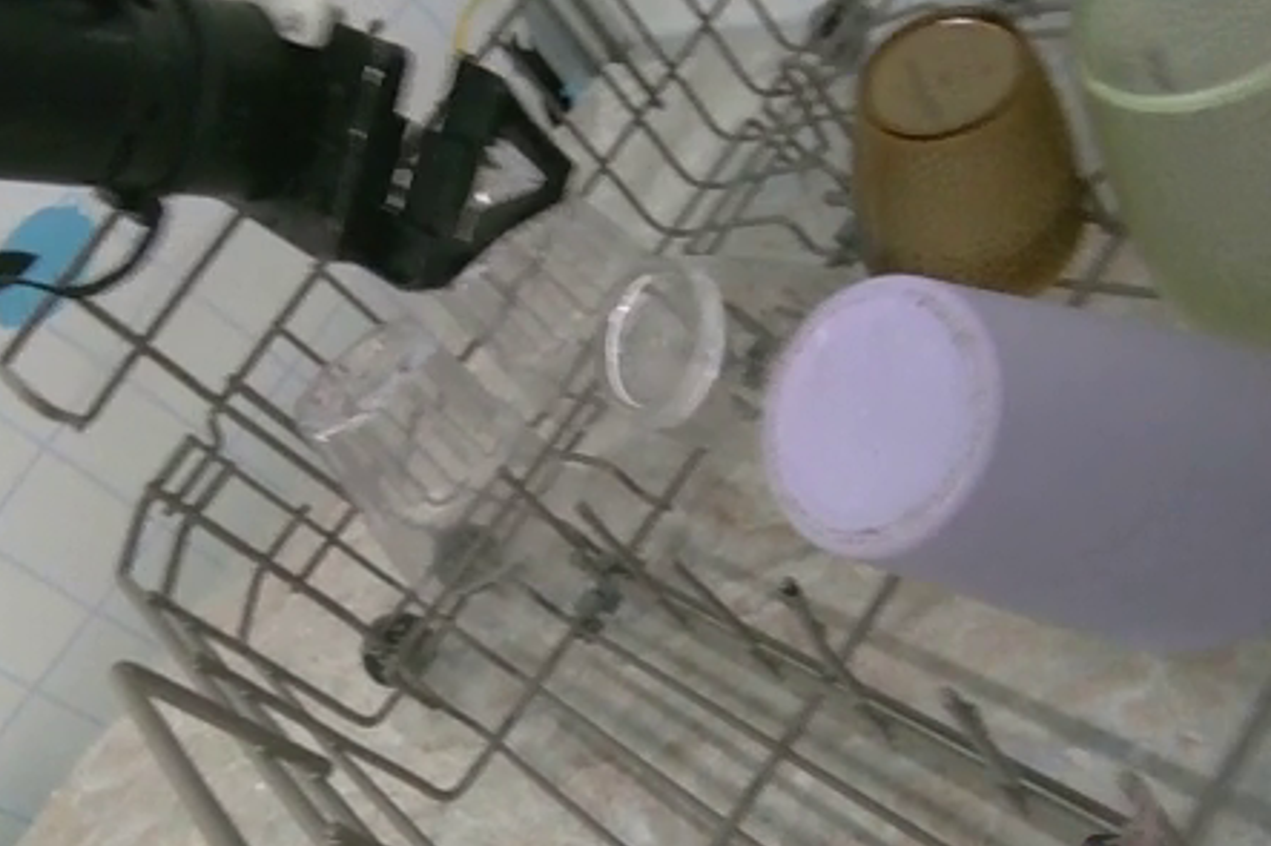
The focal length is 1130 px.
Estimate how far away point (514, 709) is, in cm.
46.8
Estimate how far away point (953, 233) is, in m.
0.337
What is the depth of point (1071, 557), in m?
0.227
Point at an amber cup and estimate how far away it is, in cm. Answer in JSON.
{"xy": [968, 173], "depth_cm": 32.2}
